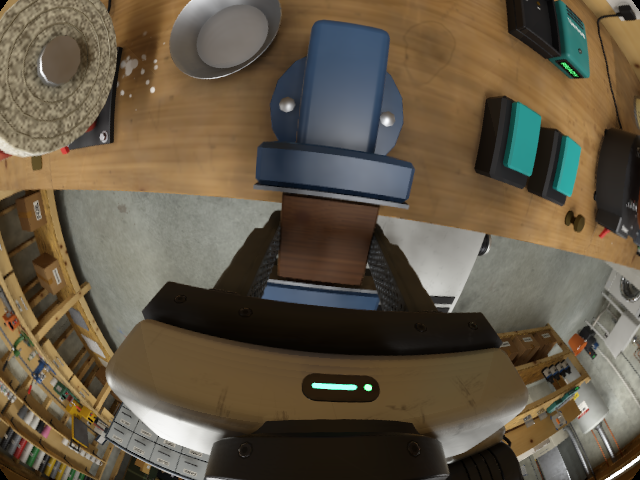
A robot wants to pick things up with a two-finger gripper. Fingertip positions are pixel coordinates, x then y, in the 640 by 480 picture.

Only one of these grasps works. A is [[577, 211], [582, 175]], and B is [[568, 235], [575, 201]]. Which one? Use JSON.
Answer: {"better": "B", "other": "finger_hits_object"}

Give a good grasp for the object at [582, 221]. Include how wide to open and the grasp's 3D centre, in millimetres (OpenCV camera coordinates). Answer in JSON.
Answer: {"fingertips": [[566, 231], [575, 206]], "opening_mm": 54, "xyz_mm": [495, -41, 276]}

